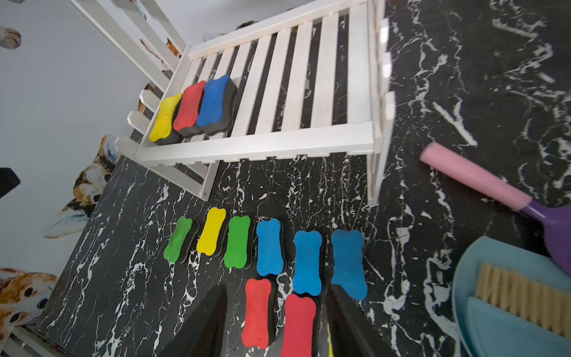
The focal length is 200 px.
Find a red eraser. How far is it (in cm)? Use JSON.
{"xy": [300, 306], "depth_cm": 23.7}
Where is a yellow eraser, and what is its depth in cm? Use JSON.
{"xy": [207, 244], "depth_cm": 32.2}
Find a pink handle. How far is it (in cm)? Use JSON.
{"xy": [441, 158], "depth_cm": 24.1}
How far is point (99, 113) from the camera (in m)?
0.61
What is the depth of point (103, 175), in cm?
61.8
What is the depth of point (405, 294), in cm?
22.1
